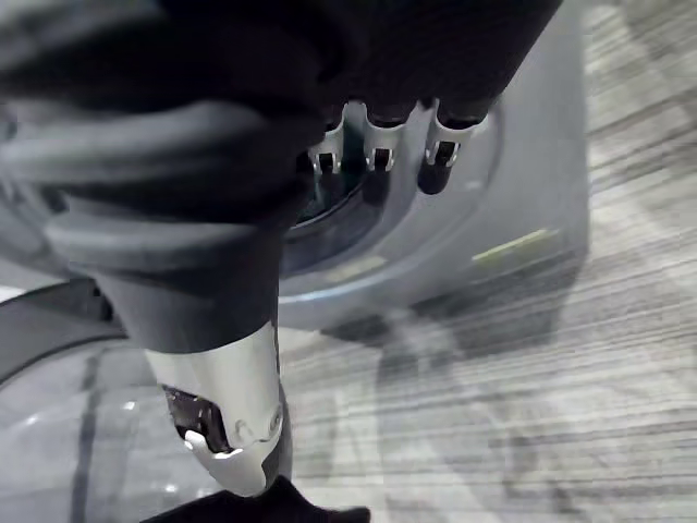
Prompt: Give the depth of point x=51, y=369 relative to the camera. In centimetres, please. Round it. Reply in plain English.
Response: Point x=51, y=369 lies at roughly 32 cm from the camera.

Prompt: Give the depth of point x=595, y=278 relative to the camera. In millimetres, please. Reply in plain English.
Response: Along the camera's viewing axis, point x=595, y=278 is 450 mm out.

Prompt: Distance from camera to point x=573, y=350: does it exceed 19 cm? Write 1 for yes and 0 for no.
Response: 1

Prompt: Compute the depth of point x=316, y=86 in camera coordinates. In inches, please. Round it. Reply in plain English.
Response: Point x=316, y=86 lies at roughly 2 in from the camera.

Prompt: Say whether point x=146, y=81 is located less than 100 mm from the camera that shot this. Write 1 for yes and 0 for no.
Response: 1

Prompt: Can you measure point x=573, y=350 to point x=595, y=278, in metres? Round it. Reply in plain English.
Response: Going straight from point x=573, y=350 to point x=595, y=278 covers 0.10 m.

